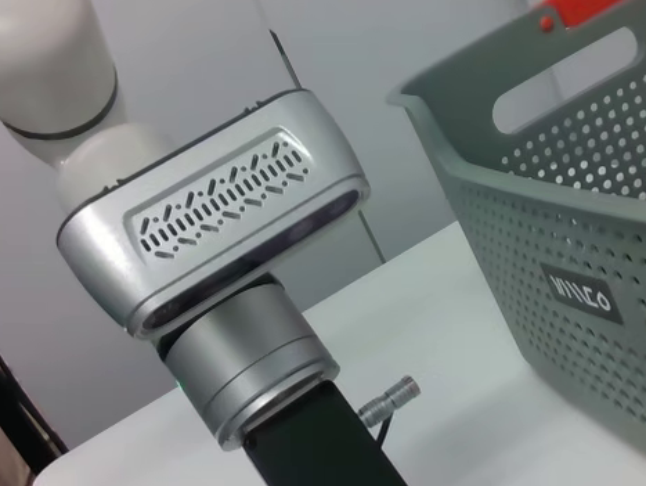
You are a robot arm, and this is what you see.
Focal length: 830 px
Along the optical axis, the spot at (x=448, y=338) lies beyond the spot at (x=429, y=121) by 6.8 in.
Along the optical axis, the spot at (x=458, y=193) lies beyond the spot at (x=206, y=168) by 5.7 in.
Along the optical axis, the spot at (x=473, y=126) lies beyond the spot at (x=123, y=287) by 8.6 in.
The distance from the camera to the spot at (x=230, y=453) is 23.8 in.
